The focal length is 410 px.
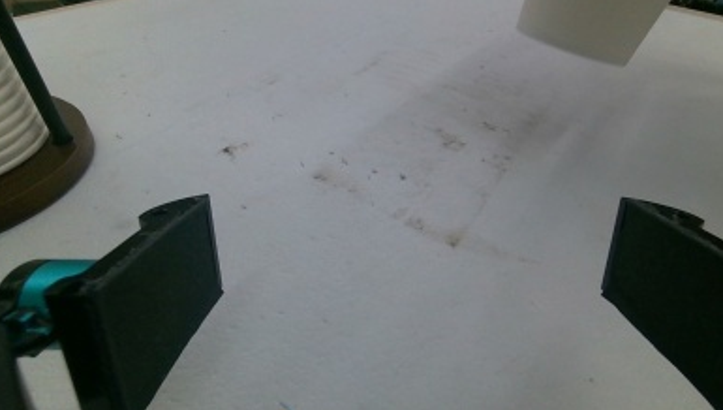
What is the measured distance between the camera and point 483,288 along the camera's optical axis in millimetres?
151

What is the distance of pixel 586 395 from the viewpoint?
0.405 feet

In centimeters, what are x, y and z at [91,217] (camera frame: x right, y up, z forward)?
(-10.9, -0.5, 16.7)

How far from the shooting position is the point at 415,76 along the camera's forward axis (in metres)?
0.28

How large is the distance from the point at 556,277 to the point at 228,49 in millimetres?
260

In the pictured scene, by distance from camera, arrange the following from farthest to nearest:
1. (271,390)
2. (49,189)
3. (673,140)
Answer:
(673,140) → (49,189) → (271,390)

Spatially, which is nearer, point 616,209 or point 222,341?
point 222,341

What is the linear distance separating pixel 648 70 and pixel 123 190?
14.75 inches

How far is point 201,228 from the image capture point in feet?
0.31

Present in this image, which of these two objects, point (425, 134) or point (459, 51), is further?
point (459, 51)

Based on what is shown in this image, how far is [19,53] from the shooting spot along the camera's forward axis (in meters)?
0.16

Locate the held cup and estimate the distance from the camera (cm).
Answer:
(596, 17), 16.4 cm

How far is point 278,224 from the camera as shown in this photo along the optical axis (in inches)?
6.70

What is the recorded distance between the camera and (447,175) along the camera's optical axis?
0.658ft

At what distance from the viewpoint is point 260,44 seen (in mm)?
305

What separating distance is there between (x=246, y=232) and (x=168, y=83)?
14.1 cm

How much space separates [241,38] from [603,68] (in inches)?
11.10

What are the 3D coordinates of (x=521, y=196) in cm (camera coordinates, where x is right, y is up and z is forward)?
(7.6, 0.4, 19.2)
